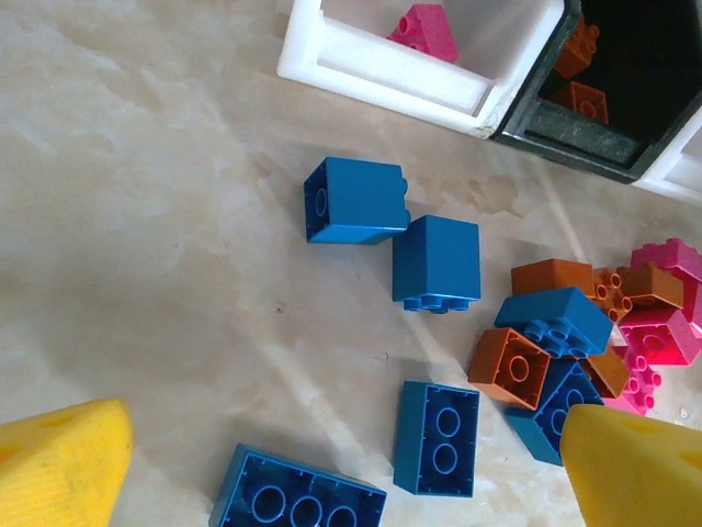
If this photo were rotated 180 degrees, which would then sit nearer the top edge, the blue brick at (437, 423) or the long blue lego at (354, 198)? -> the blue brick
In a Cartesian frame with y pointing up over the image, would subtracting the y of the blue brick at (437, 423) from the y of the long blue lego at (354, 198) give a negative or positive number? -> positive
